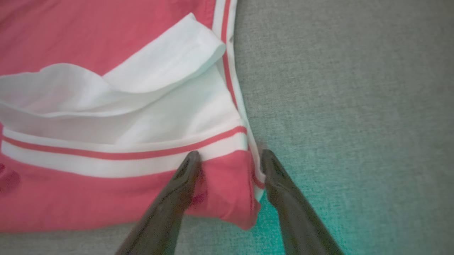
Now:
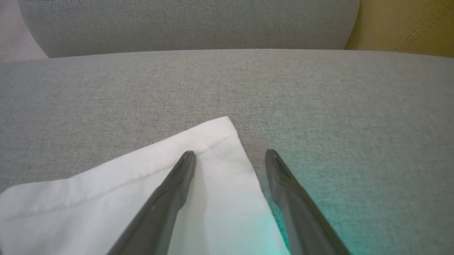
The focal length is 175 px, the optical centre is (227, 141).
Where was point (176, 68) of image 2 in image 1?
out of view
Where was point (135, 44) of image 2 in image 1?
out of view
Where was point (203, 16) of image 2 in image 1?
out of view
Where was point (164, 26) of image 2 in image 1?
out of view
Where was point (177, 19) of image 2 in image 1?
out of view
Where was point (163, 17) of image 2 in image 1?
out of view
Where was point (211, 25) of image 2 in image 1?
out of view
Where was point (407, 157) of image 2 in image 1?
out of view
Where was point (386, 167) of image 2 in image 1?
out of view
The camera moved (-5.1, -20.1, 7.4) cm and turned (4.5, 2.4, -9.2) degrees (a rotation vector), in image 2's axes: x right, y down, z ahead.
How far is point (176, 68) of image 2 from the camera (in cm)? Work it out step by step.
Match in image 1: out of view, so can't triangulate
Estimated depth ~ 14.1 cm
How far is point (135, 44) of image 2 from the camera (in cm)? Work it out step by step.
Match in image 1: out of view, so can't triangulate
Estimated depth ~ 27.7 cm
